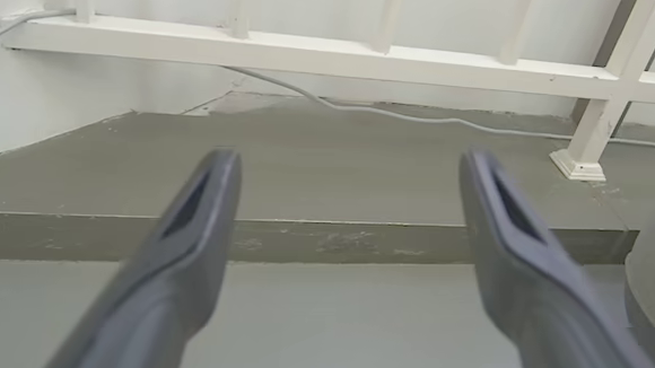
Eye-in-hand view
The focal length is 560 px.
camera to point [593, 29] distance pls
Report lengths in centimetres.
Answer:
106.0
Depth to point [90, 27], please. Report lengths in centimetres.
Answer:
65.8
How far apart are point [634, 305] and point [566, 178] in real space, point to point? Report lengths in centimetres.
Answer:
28.0
Determine whether point [103, 50] is positioned at a distance of less than 200 cm from the camera.
Answer:
Yes.
